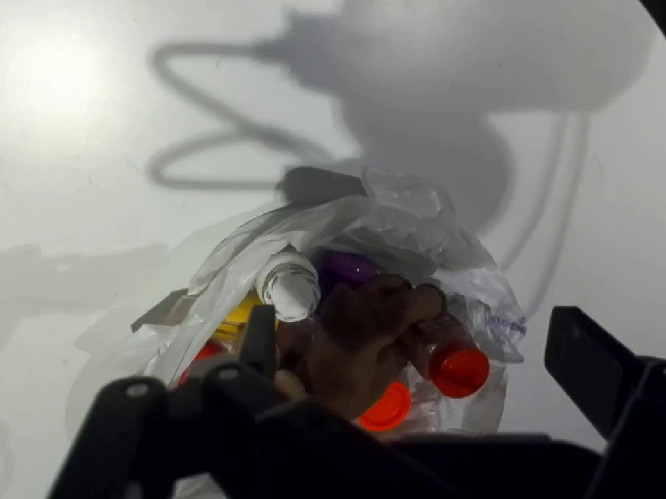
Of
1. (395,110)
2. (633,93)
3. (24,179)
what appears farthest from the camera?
(633,93)

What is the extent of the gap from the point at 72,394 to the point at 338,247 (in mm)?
256

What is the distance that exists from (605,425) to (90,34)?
0.37m

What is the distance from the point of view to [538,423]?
0.58 m

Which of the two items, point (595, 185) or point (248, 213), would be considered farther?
point (595, 185)

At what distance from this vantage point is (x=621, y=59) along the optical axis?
0.45 m

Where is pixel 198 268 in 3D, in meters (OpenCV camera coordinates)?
(-0.109, 0.016, 0.410)

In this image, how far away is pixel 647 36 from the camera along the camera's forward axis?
0.45 m

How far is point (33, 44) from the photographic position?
1.097ft

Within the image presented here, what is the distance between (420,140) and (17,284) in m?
0.34

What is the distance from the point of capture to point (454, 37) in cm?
40.4

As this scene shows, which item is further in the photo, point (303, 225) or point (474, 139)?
point (474, 139)

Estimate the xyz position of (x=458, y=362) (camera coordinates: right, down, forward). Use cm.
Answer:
(9.1, 8.2, 37.0)

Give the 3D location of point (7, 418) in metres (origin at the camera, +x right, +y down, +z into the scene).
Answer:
(-0.271, 0.141, 0.415)

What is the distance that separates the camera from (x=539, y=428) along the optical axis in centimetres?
58.1

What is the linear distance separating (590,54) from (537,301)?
0.23 metres

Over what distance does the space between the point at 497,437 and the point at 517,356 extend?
346 mm

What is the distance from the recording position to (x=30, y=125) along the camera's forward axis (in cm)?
34.9

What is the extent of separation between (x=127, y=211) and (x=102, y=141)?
0.06 meters

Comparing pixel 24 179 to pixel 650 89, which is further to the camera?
pixel 650 89

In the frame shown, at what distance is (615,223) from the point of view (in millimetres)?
508

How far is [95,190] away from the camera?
0.37 m

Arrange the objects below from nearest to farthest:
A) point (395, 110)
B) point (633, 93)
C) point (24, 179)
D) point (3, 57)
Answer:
point (3, 57) → point (24, 179) → point (395, 110) → point (633, 93)
